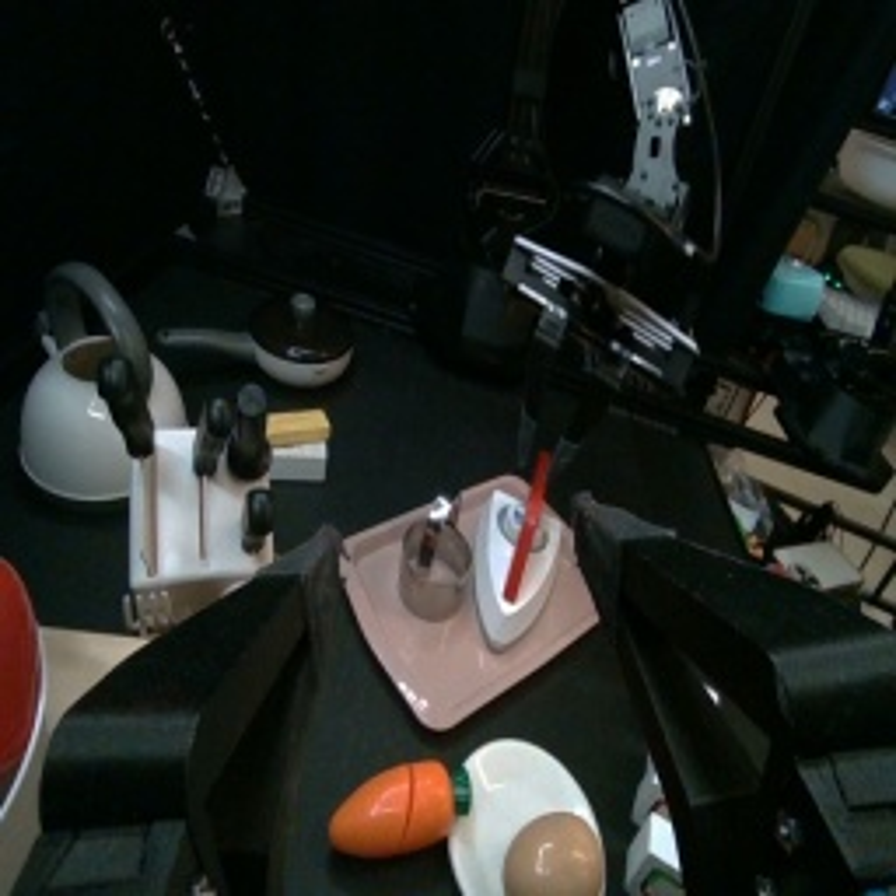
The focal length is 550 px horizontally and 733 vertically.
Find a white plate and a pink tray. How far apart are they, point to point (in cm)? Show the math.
White plate: pixel (516, 782), depth ≈ 37.9 cm
Pink tray: pixel (425, 670), depth ≈ 42.9 cm
Difference across the image ≈ 7.8 cm
Depth difference = 42.9 - 37.9 = 5.0 cm
Distance = √(difference across the image² + depth difference²) = √(7.8² + 5.0²) = 9.3 cm
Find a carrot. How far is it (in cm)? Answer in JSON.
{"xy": [407, 806], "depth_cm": 32.5}
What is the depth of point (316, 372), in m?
0.611
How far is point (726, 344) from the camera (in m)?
0.829
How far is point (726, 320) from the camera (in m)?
0.818
